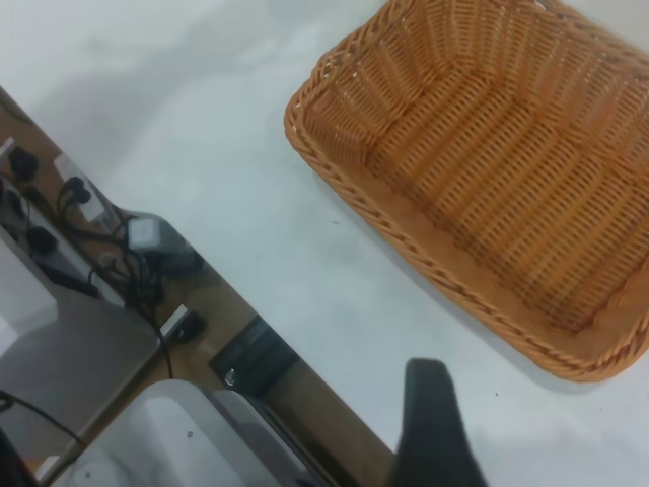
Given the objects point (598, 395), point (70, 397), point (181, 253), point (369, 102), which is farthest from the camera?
point (181, 253)

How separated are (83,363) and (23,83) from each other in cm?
68.1

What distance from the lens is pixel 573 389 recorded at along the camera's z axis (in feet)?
1.442

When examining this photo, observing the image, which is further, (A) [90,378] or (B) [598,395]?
(A) [90,378]

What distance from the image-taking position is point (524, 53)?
1.538 ft

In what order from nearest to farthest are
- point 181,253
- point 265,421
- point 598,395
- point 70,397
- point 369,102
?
1. point 598,395
2. point 369,102
3. point 265,421
4. point 70,397
5. point 181,253

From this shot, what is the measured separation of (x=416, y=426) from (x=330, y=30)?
0.523 m

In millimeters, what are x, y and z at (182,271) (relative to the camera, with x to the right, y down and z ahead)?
(-332, 57, 1490)

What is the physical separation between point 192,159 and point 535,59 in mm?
305

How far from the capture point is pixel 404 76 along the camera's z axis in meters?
0.504

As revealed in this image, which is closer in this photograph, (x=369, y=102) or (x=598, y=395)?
(x=598, y=395)

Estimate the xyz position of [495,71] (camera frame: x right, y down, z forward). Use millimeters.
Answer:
(142, -143, 503)

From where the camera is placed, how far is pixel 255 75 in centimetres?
57.8

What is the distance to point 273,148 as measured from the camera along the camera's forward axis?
0.552m

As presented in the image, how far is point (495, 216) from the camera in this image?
1.553ft

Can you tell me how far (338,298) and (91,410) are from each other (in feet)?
3.143

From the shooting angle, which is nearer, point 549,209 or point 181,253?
point 549,209

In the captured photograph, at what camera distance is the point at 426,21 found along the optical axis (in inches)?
19.11

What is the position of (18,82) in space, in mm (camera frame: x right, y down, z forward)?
(-315, -173, 652)

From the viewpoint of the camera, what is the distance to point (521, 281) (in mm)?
457

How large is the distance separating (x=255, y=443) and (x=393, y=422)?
0.433m

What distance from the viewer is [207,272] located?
1474 millimetres

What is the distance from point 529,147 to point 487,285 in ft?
0.397
